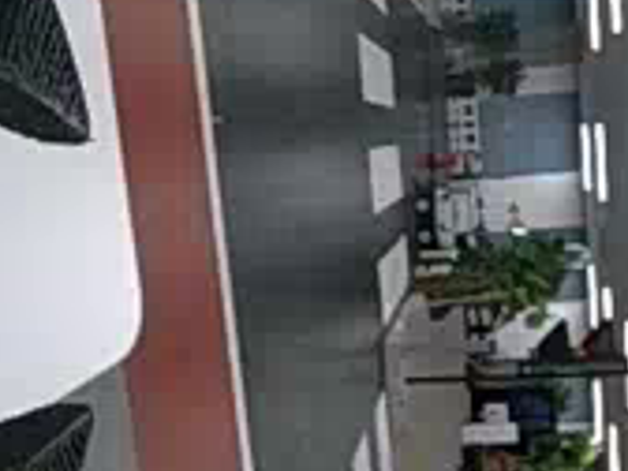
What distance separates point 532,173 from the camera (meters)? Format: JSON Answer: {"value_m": 15.822}
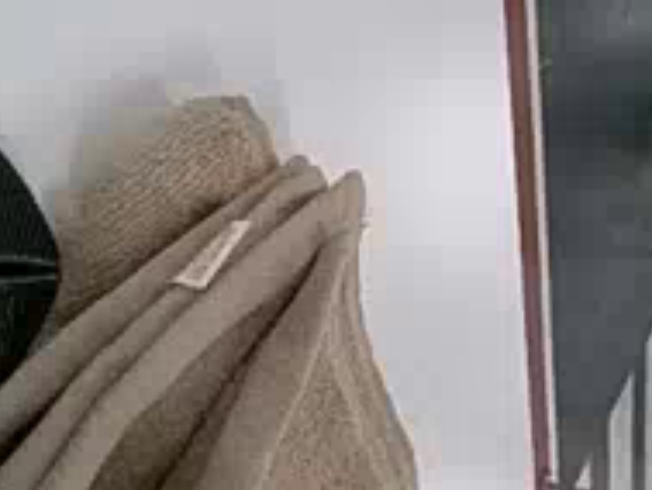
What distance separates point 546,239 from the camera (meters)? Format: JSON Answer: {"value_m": 3.043}
